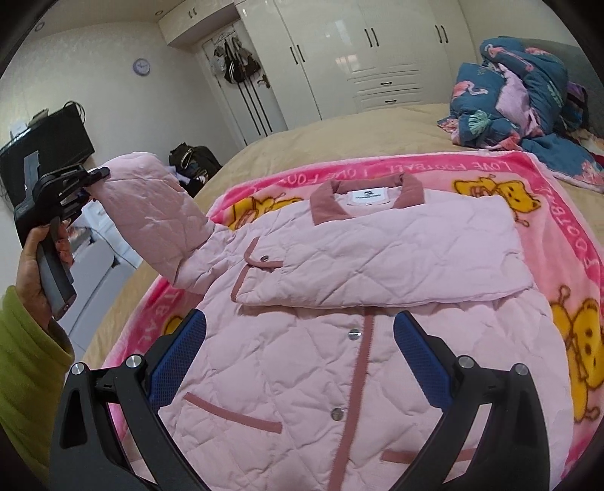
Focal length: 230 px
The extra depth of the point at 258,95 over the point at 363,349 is 232.9 cm.
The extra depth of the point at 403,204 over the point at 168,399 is 33.4 cm.
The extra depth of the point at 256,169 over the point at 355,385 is 78.2 cm.
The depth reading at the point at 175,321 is 39.8 cm.
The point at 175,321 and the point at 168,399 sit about 40.0 cm from each other.
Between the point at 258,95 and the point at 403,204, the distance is 300.9 cm.
